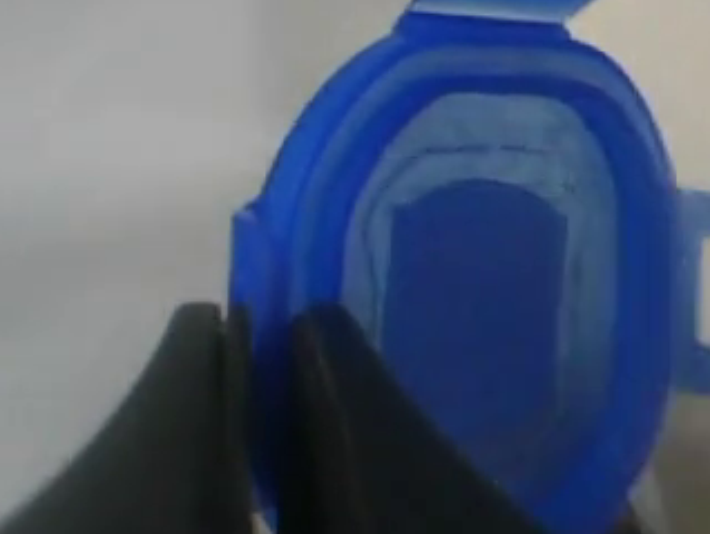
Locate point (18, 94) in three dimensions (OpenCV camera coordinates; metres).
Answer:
(-0.120, -0.061, 0.382)

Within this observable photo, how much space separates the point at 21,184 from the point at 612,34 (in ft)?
0.768

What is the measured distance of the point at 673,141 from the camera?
0.417m

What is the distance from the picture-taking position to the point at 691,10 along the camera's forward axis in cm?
40.0

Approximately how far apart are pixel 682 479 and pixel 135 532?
203 mm

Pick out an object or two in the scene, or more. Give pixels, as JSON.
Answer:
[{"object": "blue lid", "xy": [507, 264]}]

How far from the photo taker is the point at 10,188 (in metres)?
0.389

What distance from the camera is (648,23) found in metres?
0.417

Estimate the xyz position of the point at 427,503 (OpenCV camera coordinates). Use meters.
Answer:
(0.005, 0.016, 0.079)

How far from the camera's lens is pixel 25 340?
407mm

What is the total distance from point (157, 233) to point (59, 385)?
6.8 centimetres

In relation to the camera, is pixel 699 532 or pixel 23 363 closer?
pixel 699 532

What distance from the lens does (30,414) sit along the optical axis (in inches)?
16.33

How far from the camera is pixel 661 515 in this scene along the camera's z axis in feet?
0.813

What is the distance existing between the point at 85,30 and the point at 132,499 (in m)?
0.338

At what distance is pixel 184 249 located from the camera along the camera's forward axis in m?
0.432

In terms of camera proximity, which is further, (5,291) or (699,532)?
(5,291)
